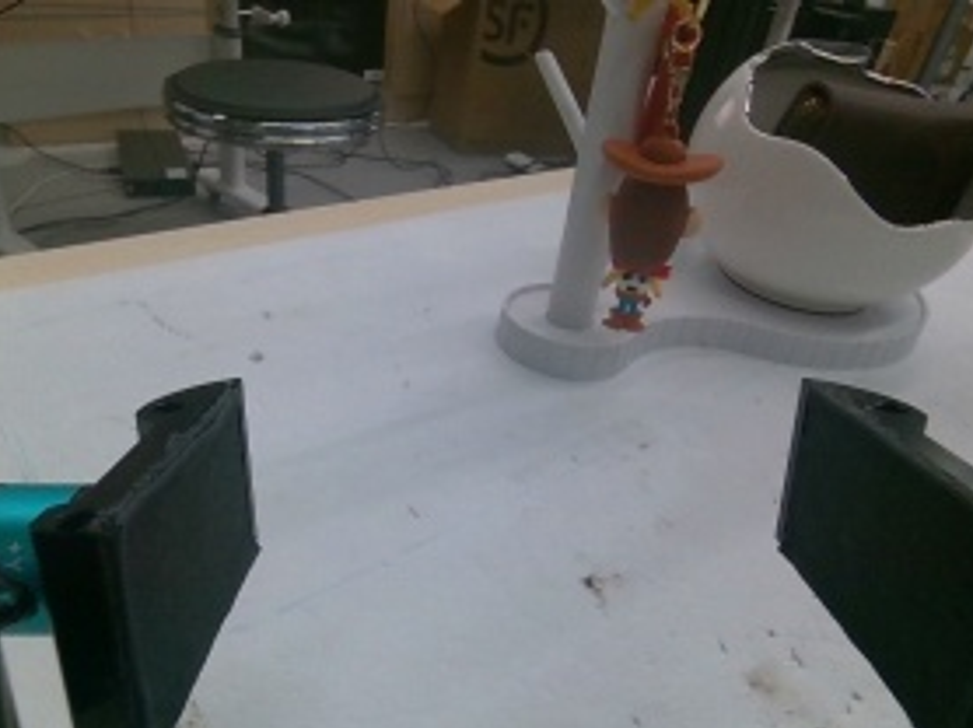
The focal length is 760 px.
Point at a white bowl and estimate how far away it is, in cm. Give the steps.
Position in the image: (799, 239)
Edges: (698, 122), (961, 254)
Size in pixels = sqrt((961 - 698)^2 + (254 - 122)^2) = 294 px
Physical size ≈ 12.7 cm
Depth = focal length * physical size / size in pixels = 760 * 12.7 / 294 = 32.8 cm
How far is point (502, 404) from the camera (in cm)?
29.1
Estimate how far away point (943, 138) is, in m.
0.34
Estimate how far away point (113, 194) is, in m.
1.96
